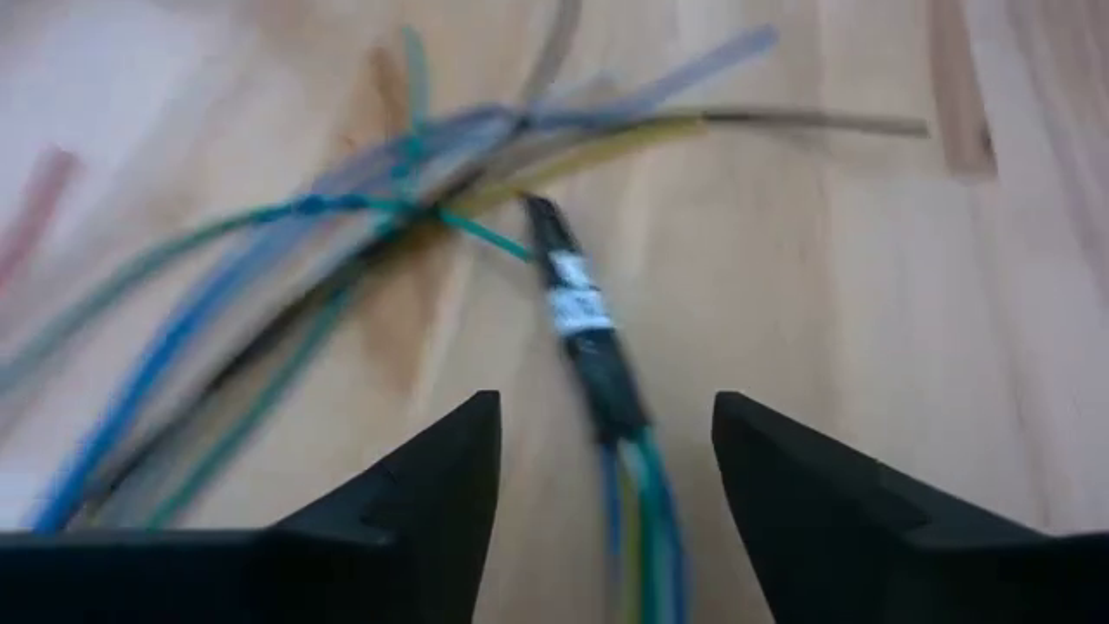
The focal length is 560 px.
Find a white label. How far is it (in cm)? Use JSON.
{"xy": [576, 304], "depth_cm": 13.2}
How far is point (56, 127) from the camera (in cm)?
16.9
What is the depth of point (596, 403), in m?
0.125
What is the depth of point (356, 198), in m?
0.156
